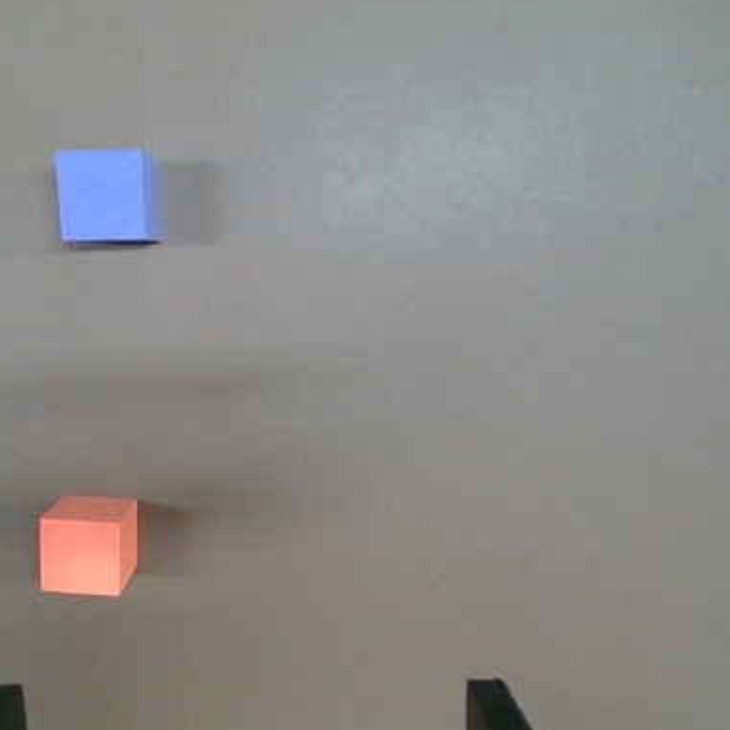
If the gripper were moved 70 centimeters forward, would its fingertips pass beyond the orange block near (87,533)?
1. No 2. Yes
2
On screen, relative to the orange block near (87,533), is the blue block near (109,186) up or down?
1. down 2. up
2
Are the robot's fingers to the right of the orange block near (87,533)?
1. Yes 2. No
1
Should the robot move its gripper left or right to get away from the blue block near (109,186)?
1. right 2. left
1
